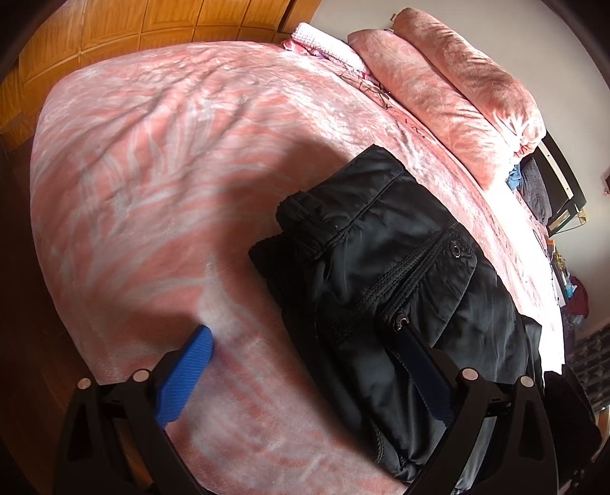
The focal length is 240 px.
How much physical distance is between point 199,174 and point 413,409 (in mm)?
205

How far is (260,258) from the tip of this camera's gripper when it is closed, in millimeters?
43

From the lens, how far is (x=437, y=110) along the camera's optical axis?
446 millimetres

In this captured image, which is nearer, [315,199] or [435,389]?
[435,389]

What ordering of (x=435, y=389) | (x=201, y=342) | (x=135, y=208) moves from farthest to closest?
(x=135, y=208) > (x=201, y=342) > (x=435, y=389)

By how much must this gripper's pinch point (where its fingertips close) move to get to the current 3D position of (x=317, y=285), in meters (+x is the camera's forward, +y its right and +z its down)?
(-0.021, 0.006, -0.022)

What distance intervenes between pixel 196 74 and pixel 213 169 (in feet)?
0.72

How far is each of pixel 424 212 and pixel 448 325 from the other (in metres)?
0.09

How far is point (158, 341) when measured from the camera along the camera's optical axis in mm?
93

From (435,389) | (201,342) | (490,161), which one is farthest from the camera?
(490,161)

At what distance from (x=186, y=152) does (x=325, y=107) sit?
0.22 m

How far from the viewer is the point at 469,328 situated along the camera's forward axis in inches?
5.05

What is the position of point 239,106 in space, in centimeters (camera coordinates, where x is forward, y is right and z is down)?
(20.8, -7.1, -16.7)

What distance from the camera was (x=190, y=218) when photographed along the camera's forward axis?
131 millimetres

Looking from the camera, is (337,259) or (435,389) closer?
(435,389)

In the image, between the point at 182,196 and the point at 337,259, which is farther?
the point at 182,196

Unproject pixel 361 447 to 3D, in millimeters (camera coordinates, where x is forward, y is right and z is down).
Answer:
(97, 32, 106)

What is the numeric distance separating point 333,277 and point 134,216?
125 mm

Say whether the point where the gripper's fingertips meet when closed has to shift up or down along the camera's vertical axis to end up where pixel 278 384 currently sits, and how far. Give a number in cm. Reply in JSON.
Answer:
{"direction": "down", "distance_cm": 2.8}

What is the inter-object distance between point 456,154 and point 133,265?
2.235ft

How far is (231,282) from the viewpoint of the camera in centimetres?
12.6

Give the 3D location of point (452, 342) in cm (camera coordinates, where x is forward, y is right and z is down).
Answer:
(12.0, 9.4, 5.3)

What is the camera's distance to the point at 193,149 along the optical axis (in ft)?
0.52

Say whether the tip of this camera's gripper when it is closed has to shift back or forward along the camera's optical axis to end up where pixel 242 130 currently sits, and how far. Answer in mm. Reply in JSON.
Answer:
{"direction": "forward", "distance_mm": 59}

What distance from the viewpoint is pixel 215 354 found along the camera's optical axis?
0.10 m

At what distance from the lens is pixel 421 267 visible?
0.14 meters

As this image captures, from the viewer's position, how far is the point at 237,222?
14.5cm
